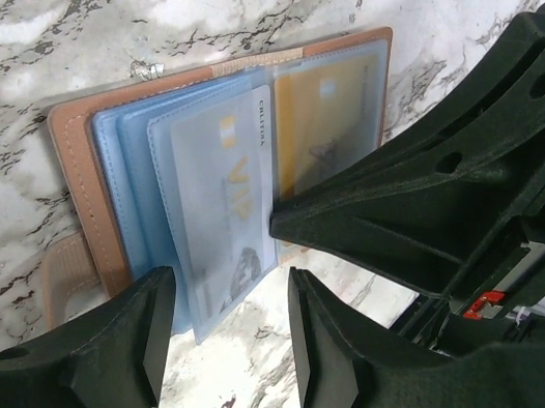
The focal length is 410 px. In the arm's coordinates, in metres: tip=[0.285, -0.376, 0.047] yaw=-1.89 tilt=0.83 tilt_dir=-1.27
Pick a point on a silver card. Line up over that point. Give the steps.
Silver card: pixel (220, 196)
Going straight down, the gripper lands at: (202, 260)
Offset right in the image ~ 0.010 m
Offset up in the image ~ 0.025 m
Image right, in the arm's axes = (cos(yaw), sin(yaw)) = (cos(-1.89), sin(-1.89)) = (-0.314, -0.949)
Image up, in the arm's axes = (-sin(yaw), cos(yaw)) = (0.949, -0.314)
Move = offset right * image right + offset up * image up = 0.010 * (-0.314, -0.949) + 0.025 * (0.949, -0.314) = (0.021, -0.017) m
New position = tip + move = (0.285, -0.376) + (0.021, -0.017) = (0.306, -0.393) m
Length of the move = sqrt(0.021**2 + (-0.017)**2) = 0.027 m
Already lined up (within 0.02 m)? 0.027 >= 0.02, so no
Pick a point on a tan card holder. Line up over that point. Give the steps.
Tan card holder: pixel (69, 159)
Going straight down, the gripper lands at: (202, 260)
Offset right in the image ~ -0.041 m
Offset up in the image ~ 0.048 m
Image right, in the arm's axes = (cos(yaw), sin(yaw)) = (cos(-1.89), sin(-1.89)) = (-0.314, -0.949)
Image up, in the arm's axes = (-sin(yaw), cos(yaw)) = (0.949, -0.314)
Move = offset right * image right + offset up * image up = -0.041 * (-0.314, -0.949) + 0.048 * (0.949, -0.314) = (0.058, 0.024) m
New position = tip + move = (0.285, -0.376) + (0.058, 0.024) = (0.343, -0.352) m
Length of the move = sqrt(0.058**2 + 0.024**2) = 0.063 m
Already lined up (within 0.02 m)? 0.063 >= 0.02, so no
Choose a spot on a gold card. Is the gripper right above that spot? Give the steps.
Gold card: pixel (323, 118)
Going straight down, the gripper lands at: (202, 260)
Offset right in the image ~ 0.068 m
Offset up in the image ~ 0.048 m
Image right, in the arm's axes = (cos(yaw), sin(yaw)) = (cos(-1.89), sin(-1.89)) = (-0.314, -0.949)
Image up, in the arm's axes = (-sin(yaw), cos(yaw)) = (0.949, -0.314)
Move = offset right * image right + offset up * image up = 0.068 * (-0.314, -0.949) + 0.048 * (0.949, -0.314) = (0.024, -0.080) m
New position = tip + move = (0.285, -0.376) + (0.024, -0.080) = (0.309, -0.456) m
Length of the move = sqrt(0.024**2 + (-0.080)**2) = 0.084 m
Lined up (within 0.02 m)? 0.084 >= 0.02, so no
